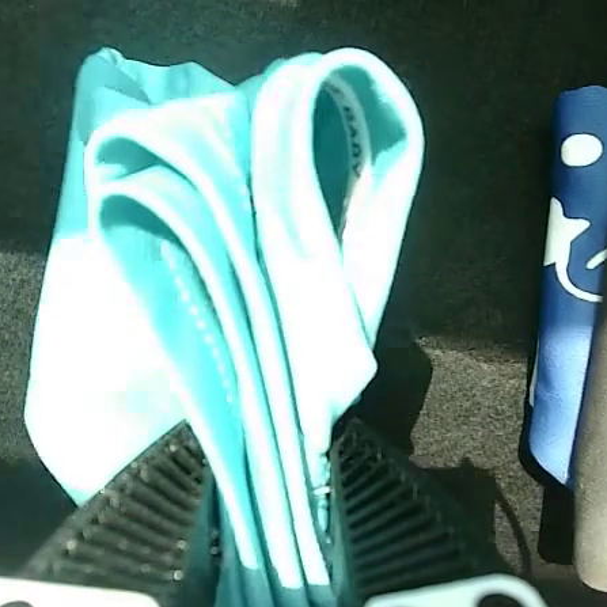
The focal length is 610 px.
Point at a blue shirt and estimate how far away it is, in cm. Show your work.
Pixel: (573, 272)
Edge pixels: (552, 478), (593, 86)
Apparent size = √((593 − 552)² + (478 − 86)²) = 394 px
Real size ≈ 12.6 cm
Distance = focal length × real size ÷ apparent size = 610 × 12.6 ÷ 394 = 19.5 cm
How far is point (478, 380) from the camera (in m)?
0.24
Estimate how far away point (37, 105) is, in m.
0.22
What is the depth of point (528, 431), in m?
0.24
